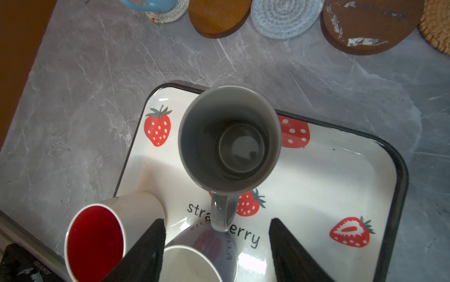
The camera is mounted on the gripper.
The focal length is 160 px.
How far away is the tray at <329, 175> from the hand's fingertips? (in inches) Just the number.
6.8
